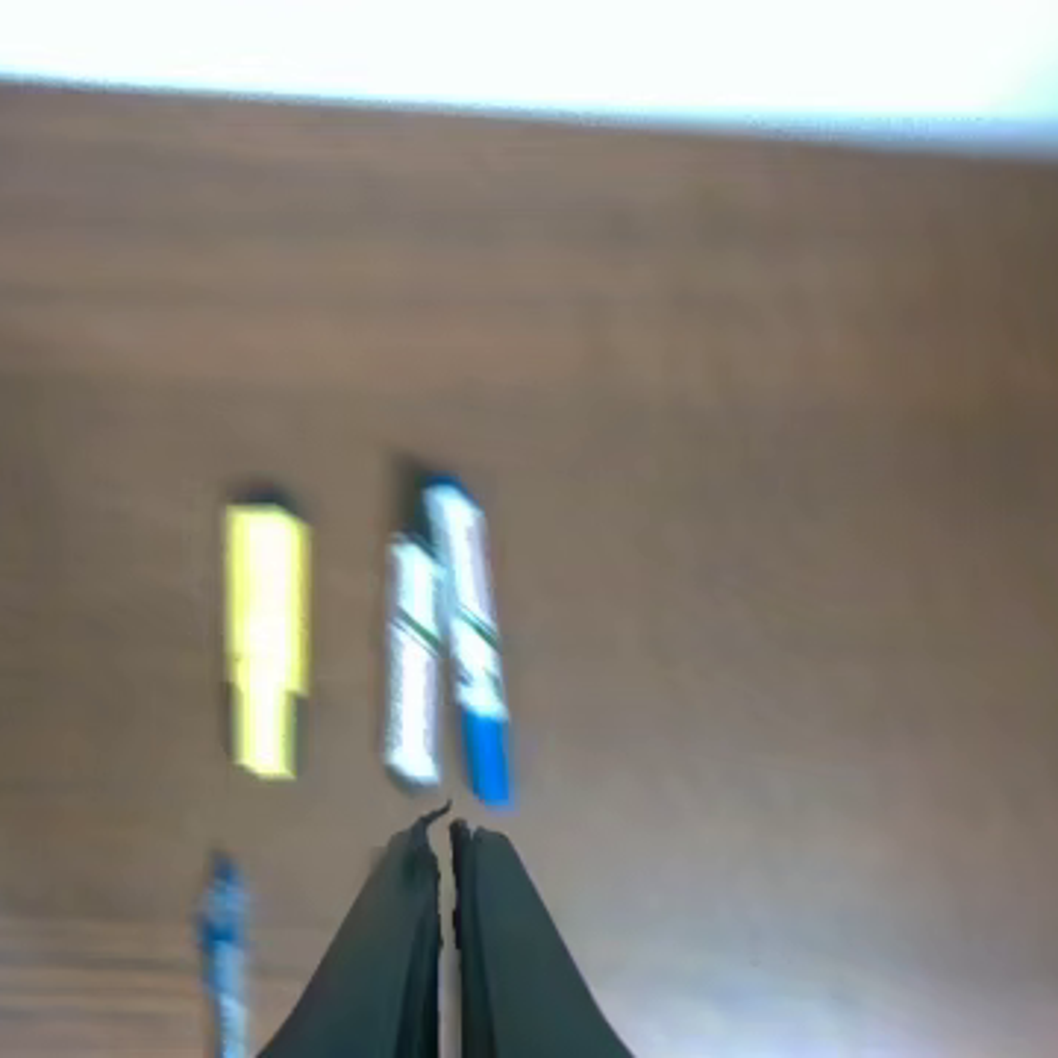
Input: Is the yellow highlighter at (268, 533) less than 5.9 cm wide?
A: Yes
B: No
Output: A: Yes
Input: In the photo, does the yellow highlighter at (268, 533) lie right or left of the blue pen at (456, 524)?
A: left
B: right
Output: A: left
